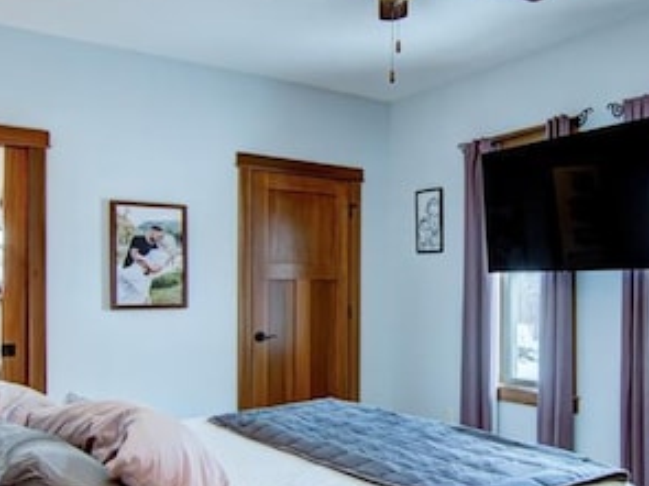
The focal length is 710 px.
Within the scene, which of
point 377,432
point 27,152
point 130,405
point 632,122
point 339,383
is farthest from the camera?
point 339,383

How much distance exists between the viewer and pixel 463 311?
4.70m

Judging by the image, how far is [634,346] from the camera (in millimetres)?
3390

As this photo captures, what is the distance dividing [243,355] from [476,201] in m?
1.88

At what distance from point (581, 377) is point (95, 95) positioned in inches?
130

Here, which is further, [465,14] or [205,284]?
[205,284]

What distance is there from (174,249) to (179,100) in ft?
3.13

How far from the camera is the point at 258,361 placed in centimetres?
500

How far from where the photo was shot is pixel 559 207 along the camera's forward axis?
3.70 meters

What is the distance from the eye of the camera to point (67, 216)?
4.50 m

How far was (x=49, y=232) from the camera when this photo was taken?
14.6 ft

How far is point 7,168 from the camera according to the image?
4.45m

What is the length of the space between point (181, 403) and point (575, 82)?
3145mm

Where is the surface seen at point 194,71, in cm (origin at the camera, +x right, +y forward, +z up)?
(-79, 491, 109)

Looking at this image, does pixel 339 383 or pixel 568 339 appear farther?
pixel 339 383

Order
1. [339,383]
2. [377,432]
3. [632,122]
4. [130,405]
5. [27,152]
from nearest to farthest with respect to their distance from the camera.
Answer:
[130,405] → [377,432] → [632,122] → [27,152] → [339,383]

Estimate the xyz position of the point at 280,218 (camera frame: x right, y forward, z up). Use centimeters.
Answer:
(-28, 516, 16)

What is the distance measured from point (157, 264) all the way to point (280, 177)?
1049 mm

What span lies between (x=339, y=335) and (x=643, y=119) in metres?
2.81

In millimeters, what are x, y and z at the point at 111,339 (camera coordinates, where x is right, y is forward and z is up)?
(-1234, 4548, -594)

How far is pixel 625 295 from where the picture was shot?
346 cm

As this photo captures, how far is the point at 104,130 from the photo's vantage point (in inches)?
182

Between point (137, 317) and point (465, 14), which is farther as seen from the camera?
point (137, 317)
